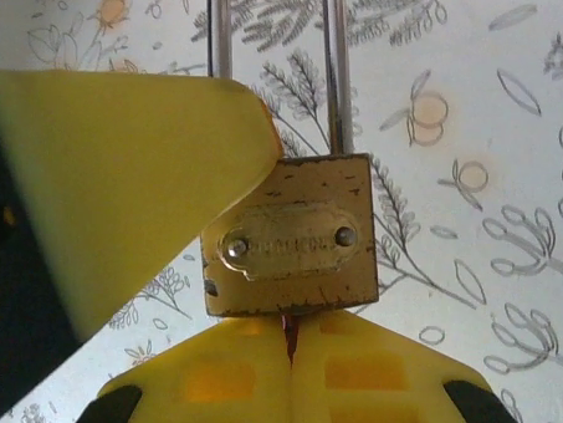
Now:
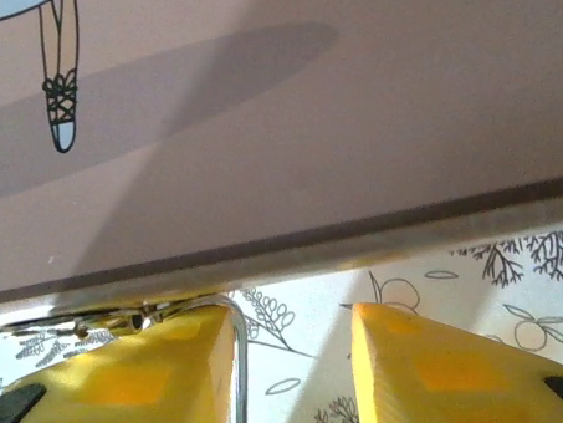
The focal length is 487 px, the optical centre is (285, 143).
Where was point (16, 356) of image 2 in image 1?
[192, 39]
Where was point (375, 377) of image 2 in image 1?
on the gripper
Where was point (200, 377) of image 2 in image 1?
on the gripper
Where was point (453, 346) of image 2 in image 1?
on the gripper
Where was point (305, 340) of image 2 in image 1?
out of view
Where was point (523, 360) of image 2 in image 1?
on the gripper
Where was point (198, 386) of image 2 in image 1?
on the gripper
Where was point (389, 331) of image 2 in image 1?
on the gripper
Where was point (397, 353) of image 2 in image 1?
on the gripper
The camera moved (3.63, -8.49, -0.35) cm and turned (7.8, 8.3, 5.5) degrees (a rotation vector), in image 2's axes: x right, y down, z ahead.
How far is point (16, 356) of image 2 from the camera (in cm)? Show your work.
In image 1: (192, 39)
Lens distortion: small
Without the rotation = (192, 39) rotated by (-7.8, -8.3, -5.5) degrees = (112, 117)
Parallax in y = 117 - 356 = -239 px
Pixels from centre = 117 - 143 = -26 px
Depth = (focal length · move down - pixels from centre · move ahead) / parallax = (487 · (-8.49) - (-26) · (-0.35)) / (-239) = (-4134.63 - 9.1) / (-239) = -4143.73 / (-239) = 17.3 cm
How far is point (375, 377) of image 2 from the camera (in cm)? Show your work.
In image 1: it moves with the camera, so can't triangulate
Estimated depth ≈ 7.0 cm
